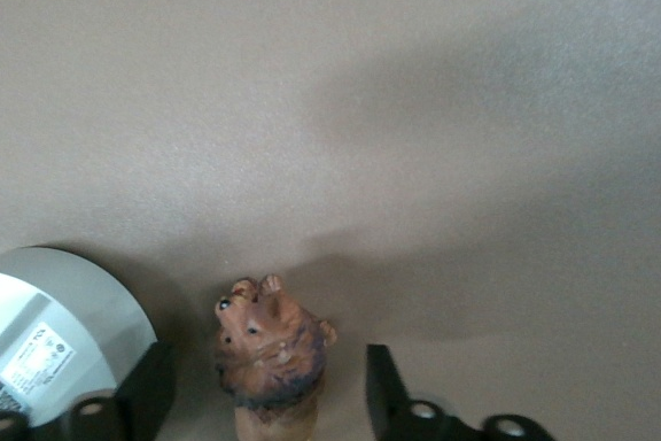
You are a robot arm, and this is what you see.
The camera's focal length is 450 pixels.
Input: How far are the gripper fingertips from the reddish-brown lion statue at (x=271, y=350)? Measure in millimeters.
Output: 46 mm
